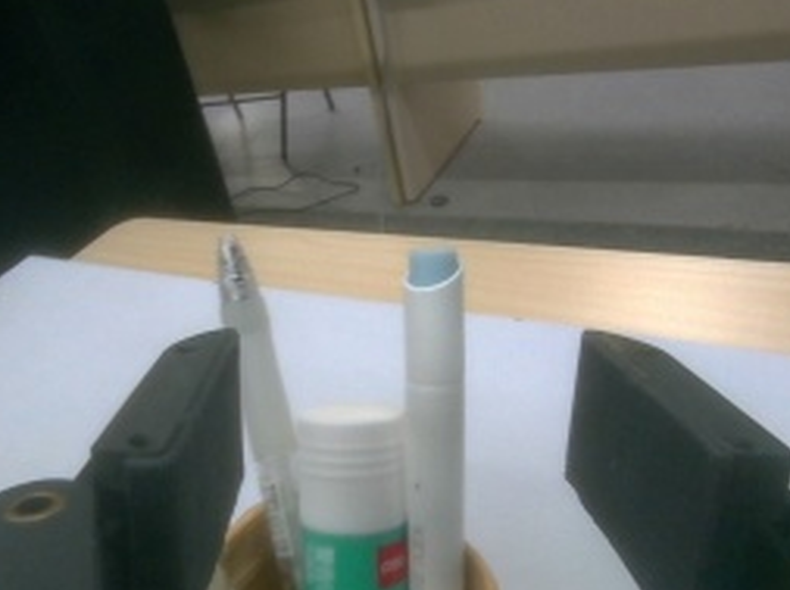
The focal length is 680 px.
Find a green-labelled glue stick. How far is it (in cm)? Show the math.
Pixel: (354, 554)
Edge pixels: (304, 561), (407, 557)
Span in pixels = √((407 − 304)² + (561 − 557)²) = 103 px
Real span ≈ 2.3 cm
Distance = focal length × real span / span in pixels = 680 × 2.3 / 103 = 15.2 cm
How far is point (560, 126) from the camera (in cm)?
209.1
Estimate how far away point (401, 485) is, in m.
0.15
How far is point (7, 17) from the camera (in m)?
0.94
